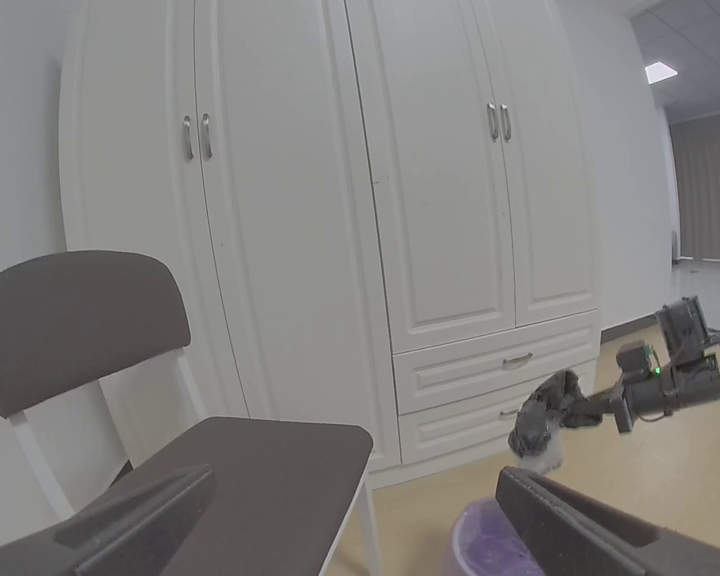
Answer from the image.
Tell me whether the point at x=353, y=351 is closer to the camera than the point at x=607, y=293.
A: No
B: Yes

B

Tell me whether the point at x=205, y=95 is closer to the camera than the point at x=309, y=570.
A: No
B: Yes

A

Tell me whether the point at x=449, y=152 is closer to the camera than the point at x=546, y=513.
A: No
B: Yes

A

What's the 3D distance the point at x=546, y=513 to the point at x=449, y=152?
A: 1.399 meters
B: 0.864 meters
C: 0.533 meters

B

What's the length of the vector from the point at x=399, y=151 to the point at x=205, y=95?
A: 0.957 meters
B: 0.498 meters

B

